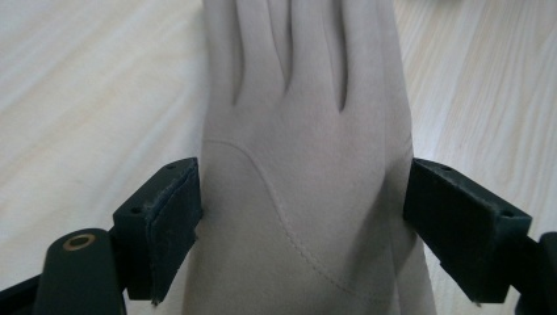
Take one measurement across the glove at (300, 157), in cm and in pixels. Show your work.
True span ≈ 9.0 cm
Edges: (201, 157), (411, 157)
Span in the image = 411 - 201 = 210 px
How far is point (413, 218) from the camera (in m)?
0.10
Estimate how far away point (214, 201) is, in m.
0.10
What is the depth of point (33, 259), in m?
0.11
